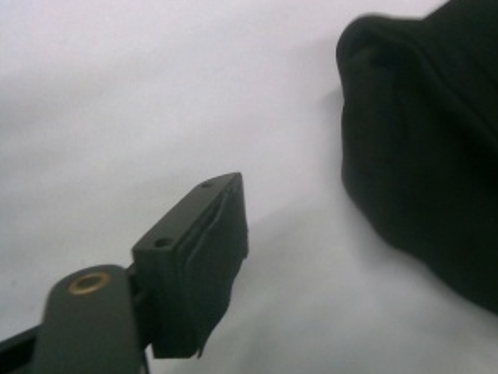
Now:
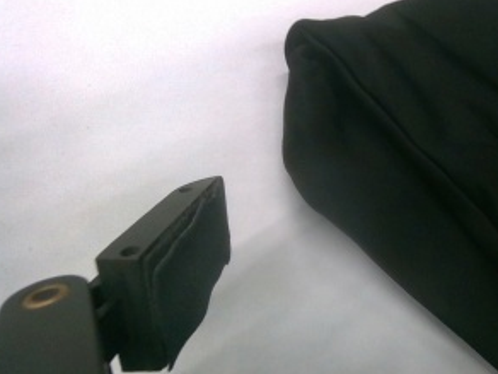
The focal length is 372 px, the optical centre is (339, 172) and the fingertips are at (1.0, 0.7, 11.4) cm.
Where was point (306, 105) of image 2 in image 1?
[366, 110]
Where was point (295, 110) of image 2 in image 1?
[353, 117]
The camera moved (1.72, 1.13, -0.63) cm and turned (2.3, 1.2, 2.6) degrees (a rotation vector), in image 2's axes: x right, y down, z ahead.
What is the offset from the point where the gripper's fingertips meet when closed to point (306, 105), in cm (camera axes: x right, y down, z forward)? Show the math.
In image 1: (366, 110)
Lens distortion: small
Corrected for the turn = (366, 110) rotated by (-2.3, -1.2, -2.6) degrees = (356, 124)
Shift in x = 356 - 306 = 50 px
Pixels from centre = 356 - 339 = 17 px
Depth = (focal length * move right - pixels from centre * move ahead) / shift = (372 * 1.72 - 17 * (-0.63)) / 50 = (639.84 - (-10.71)) / 50 = 650.55 / 50 = 13.0 cm
Right of the camera = (x - centre x) * depth / focal length = (306 - 339) * 13.0 / 372 = -1.2 cm
Down from the camera = (y - centre y) * depth / focal length = (105 - 172) * 13.0 / 372 = -2.3 cm
Offset = (right, down, depth) - fingertips = (-1.2, -2.3, 13.0) - (1.0, 0.7, 11.4) = (-2.2, -3.0, 1.6) cm
If I closed now, would that point be between the fingertips? no
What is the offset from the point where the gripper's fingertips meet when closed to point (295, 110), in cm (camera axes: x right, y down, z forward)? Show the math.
In image 1: (353, 117)
Lens distortion: small
Corrected for the turn = (353, 117) rotated by (-2.3, -1.2, -2.6) degrees = (343, 132)
Shift in x = 343 - 295 = 48 px
Pixels from centre = 343 - 339 = 4 px
Depth = (focal length * move right - pixels from centre * move ahead) / shift = (372 * 1.72 - 4 * (-0.63)) / 48 = (639.84 - (-2.52)) / 48 = 642.36 / 48 = 13.4 cm
Right of the camera = (x - centre x) * depth / focal length = (295 - 339) * 13.4 / 372 = -1.6 cm
Down from the camera = (y - centre y) * depth / focal length = (110 - 172) * 13.4 / 372 = -2.2 cm
Offset = (right, down, depth) - fingertips = (-1.6, -2.2, 13.4) - (1.0, 0.7, 11.4) = (-2.6, -2.9, 2.0) cm
If I closed now, would that point be between the fingertips? no
